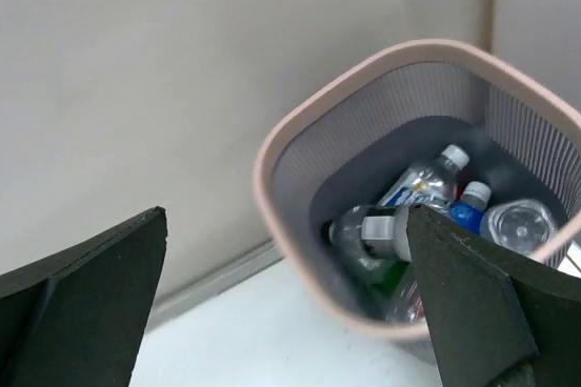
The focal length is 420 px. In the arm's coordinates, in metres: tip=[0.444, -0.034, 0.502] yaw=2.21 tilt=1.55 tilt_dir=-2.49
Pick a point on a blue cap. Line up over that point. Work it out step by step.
Blue cap: at (466, 216)
Where the gripper would land: (390, 341)
Error right in the picture: about 0.077 m
Error up in the picture: about 0.169 m
Picture right, in the arm's axes = (cos(yaw), sin(yaw)) = (cos(2.21), sin(2.21)) = (-0.597, 0.803)
Picture up, in the arm's axes = (-sin(yaw), cos(yaw)) = (-0.803, -0.597)
Move = error right * picture right + error up * picture up = 0.077 * (-0.597, 0.803) + 0.169 * (-0.803, -0.597) = (-0.182, -0.039) m
Target = tip + move = (0.444, -0.034) + (-0.182, -0.039) = (0.262, -0.073) m
Length of the move = sqrt((-0.182)^2 + (-0.039)^2) = 0.186 m
Lined up to begin with (within 0.02 m)? 0.186 >= 0.02, so no
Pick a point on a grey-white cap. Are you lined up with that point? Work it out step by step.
Grey-white cap: at (476, 192)
Where the gripper would land: (390, 341)
Error right in the picture: about 0.095 m
Error up in the picture: about 0.200 m
Picture right, in the arm's axes = (cos(yaw), sin(yaw)) = (cos(2.21), sin(2.21)) = (-0.597, 0.803)
Picture up, in the arm's axes = (-sin(yaw), cos(yaw)) = (-0.803, -0.597)
Move = error right * picture right + error up * picture up = 0.095 * (-0.597, 0.803) + 0.200 * (-0.803, -0.597) = (-0.217, -0.043) m
Target = tip + move = (0.444, -0.034) + (-0.217, -0.043) = (0.227, -0.077) m
Length of the move = sqrt((-0.217)^2 + (-0.043)^2) = 0.221 m
Lined up (within 0.02 m)? 0.221 >= 0.02, so no
